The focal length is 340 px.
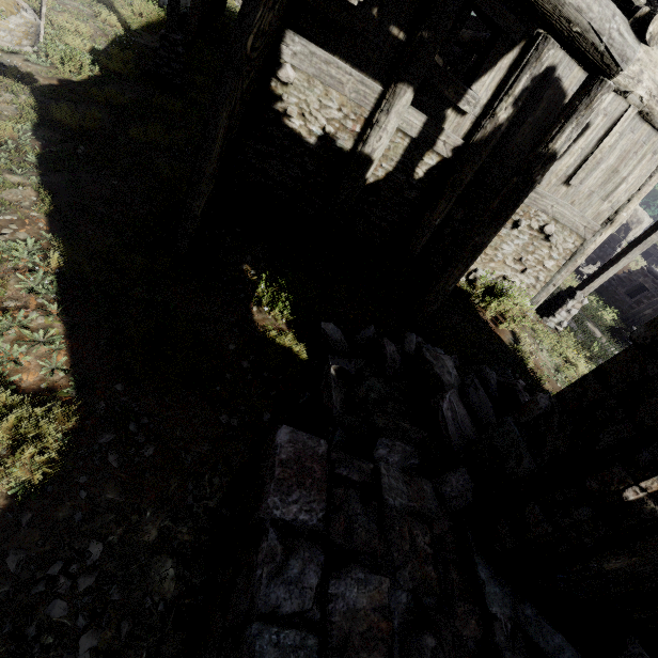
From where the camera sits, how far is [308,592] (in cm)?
244

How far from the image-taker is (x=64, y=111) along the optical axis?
6.67 m

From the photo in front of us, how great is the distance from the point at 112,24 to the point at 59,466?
15.2m

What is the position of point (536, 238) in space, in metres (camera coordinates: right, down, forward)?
(5.49, -2.38, 9.08)

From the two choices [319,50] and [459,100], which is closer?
[319,50]

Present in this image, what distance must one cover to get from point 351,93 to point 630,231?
3767cm

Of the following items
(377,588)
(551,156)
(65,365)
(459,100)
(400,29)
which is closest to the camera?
(377,588)

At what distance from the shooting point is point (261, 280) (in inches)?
220

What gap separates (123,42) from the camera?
10672 mm

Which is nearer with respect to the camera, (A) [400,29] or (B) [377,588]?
(B) [377,588]

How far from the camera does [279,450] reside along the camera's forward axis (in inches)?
121

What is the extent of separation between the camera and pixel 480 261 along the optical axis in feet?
30.4

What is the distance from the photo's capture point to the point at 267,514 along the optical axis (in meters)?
2.65

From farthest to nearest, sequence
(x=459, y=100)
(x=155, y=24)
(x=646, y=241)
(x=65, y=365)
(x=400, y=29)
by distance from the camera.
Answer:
(x=155, y=24) → (x=646, y=241) → (x=459, y=100) → (x=400, y=29) → (x=65, y=365)

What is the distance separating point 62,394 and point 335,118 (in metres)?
6.25

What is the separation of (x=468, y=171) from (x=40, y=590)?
8703 millimetres

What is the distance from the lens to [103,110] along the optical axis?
782cm

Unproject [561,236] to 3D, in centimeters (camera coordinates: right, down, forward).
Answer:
(617, -245, 914)

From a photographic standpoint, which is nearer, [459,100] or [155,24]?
[459,100]

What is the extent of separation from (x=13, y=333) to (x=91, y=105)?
6940 mm

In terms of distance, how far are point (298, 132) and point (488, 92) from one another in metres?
3.77

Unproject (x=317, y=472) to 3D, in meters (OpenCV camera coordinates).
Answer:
(-0.10, 1.31, 3.12)

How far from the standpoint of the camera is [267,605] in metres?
2.25
